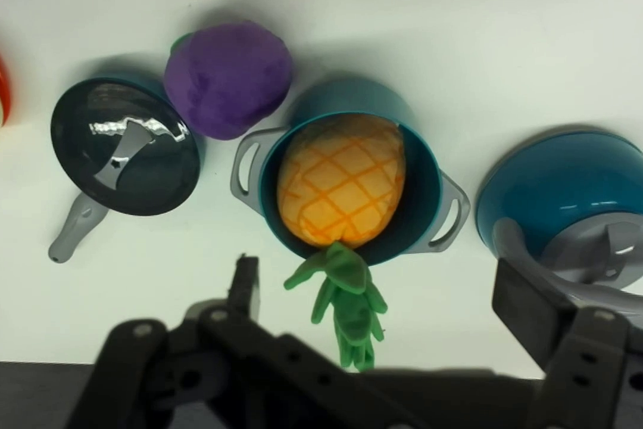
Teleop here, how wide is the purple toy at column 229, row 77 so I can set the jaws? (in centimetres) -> approx. 7.9 centimetres
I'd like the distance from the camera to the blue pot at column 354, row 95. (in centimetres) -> approx. 27.0 centimetres
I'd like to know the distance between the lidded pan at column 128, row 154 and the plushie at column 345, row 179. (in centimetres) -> approx. 16.2 centimetres
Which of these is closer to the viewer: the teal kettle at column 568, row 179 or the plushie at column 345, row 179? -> the plushie
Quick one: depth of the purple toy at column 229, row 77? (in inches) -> approx. 10.2 inches
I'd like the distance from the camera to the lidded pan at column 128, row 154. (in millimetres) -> approx. 313 millimetres
